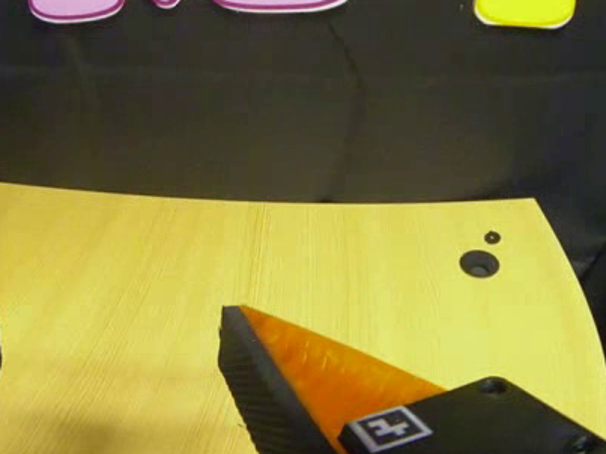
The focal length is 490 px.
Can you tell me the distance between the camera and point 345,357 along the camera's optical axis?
0.134 m

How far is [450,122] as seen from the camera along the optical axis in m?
0.641

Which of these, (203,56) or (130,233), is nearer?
(203,56)

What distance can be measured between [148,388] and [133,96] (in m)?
0.414

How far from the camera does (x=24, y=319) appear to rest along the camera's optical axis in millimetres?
496

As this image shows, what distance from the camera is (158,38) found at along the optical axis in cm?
51.8

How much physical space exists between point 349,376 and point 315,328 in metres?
0.439

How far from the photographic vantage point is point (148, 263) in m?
0.604

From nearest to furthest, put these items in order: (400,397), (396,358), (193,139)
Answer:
1. (400,397)
2. (396,358)
3. (193,139)

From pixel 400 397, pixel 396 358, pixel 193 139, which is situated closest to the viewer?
pixel 400 397

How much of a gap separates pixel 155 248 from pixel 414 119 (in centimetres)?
39.8

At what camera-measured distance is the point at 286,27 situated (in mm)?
523

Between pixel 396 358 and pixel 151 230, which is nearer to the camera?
pixel 396 358

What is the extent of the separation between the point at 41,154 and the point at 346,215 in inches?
19.02

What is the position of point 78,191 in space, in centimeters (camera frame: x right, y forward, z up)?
(-35.6, 70.9, 5.9)

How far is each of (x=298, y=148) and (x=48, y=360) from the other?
1.433 ft

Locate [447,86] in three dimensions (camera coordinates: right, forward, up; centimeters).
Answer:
(20.2, 59.8, 18.6)

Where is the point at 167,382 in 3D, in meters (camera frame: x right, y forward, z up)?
(-0.121, 0.469, -0.186)

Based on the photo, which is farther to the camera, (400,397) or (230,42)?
(230,42)

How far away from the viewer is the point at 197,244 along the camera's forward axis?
25.54 inches

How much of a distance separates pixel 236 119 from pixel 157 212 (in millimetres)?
203

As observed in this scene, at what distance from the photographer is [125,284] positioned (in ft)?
1.869

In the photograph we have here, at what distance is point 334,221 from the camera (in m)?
0.712
